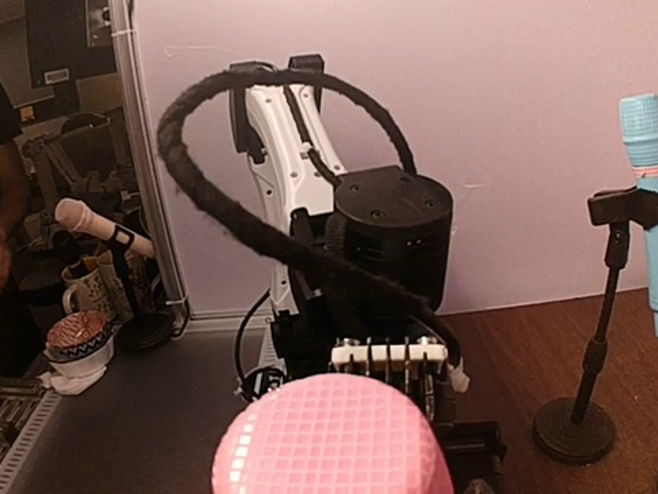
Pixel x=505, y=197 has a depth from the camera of 76.6 cm.
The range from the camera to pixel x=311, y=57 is 44.3 cm.
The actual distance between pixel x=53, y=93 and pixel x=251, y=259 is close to 47.5 cm.
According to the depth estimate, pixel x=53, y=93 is 69.2 cm from the camera.
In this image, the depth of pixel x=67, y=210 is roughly 61.9 cm.
